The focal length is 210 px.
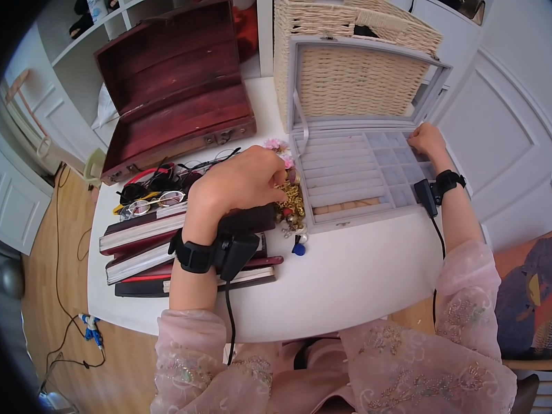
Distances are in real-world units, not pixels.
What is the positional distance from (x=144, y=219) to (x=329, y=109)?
39.9cm

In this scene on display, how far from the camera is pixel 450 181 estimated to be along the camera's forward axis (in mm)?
258

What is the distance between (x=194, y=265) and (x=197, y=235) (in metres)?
0.035

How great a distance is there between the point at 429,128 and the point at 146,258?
55.8 centimetres

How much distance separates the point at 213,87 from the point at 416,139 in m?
0.511

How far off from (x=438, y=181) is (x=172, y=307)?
45.8cm

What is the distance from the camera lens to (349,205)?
0.366 m

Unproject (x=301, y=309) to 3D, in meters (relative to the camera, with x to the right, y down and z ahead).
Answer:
(0.037, 0.158, 0.301)

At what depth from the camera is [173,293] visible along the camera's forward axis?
0.226 m

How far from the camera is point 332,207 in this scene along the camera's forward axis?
1.200 feet

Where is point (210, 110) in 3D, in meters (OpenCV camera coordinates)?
(-0.167, -0.235, 0.470)

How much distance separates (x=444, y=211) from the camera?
10.62 inches

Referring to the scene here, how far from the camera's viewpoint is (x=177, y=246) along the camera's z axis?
19.9 centimetres

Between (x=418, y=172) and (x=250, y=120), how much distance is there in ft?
1.179

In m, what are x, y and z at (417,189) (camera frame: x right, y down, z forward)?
(0.258, -0.033, 0.328)

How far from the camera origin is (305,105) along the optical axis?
36.5 cm

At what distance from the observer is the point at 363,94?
34.7cm

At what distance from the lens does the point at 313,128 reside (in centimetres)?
40.0
